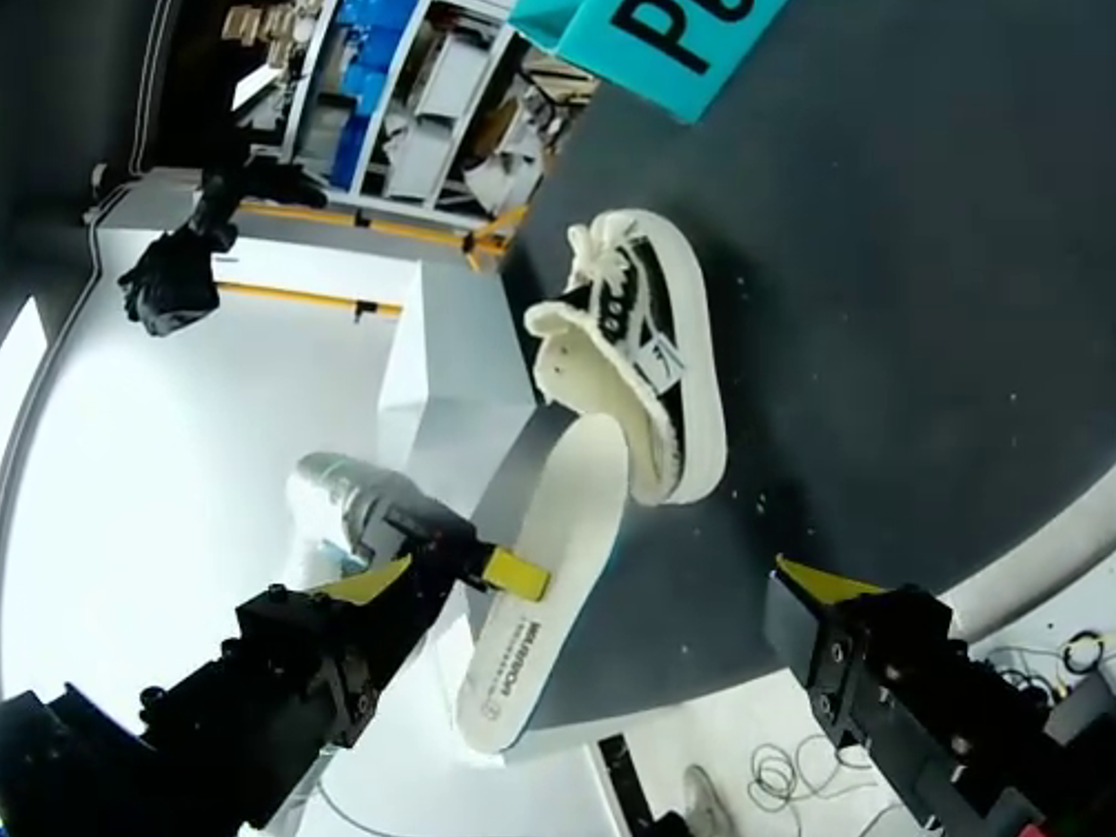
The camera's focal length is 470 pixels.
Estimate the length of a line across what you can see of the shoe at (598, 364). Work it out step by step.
Real size ≈ 13.9 cm
Edge pixels: (533, 374), (711, 348)
Size in pixels = √((711 − 533)² + (374 − 348)²) = 180 px
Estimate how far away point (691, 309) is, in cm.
34.8
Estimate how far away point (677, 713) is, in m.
1.29
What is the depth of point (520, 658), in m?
0.25
